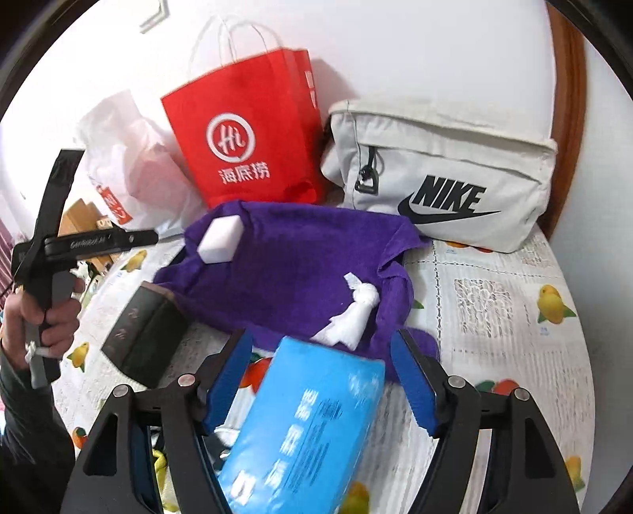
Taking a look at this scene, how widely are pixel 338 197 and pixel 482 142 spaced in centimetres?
26.8

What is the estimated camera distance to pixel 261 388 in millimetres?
169

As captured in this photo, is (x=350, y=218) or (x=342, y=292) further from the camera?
(x=350, y=218)

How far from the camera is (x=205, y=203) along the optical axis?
1.481 ft

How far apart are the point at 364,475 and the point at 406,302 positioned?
0.173 meters

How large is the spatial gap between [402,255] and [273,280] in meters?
0.165

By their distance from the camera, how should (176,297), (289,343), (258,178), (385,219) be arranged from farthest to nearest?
(258,178), (385,219), (176,297), (289,343)

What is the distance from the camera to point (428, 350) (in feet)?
0.681

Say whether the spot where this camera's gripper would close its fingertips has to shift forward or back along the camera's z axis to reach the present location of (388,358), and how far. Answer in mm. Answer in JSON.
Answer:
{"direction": "forward", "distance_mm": 66}

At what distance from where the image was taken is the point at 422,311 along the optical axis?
0.826 feet

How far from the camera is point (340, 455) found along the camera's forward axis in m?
0.126

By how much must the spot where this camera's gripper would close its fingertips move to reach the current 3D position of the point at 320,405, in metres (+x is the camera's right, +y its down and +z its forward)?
(-0.002, 0.058, 0.022)

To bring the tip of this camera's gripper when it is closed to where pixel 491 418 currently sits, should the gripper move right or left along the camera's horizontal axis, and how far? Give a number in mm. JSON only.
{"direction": "right", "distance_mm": 58}

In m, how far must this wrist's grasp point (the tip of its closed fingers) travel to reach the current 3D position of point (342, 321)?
0.109

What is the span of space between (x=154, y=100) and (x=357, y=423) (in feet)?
2.193

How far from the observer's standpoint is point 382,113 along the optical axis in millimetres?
244

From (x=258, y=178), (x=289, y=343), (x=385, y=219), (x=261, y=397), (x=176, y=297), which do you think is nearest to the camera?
(x=261, y=397)

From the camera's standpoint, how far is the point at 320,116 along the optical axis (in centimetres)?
36.9

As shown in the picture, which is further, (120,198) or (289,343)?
(120,198)

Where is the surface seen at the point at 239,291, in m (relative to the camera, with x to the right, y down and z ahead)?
(-0.108, 0.030, 0.309)

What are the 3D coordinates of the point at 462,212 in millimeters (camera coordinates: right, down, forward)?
(180, -73, 268)

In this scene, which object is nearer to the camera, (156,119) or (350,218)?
(350,218)

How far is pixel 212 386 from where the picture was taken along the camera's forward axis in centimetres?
7.0

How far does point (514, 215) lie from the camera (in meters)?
0.243

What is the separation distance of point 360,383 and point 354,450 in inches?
1.99

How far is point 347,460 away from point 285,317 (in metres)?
0.174

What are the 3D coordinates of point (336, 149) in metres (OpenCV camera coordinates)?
(0.021, -0.168, 0.313)
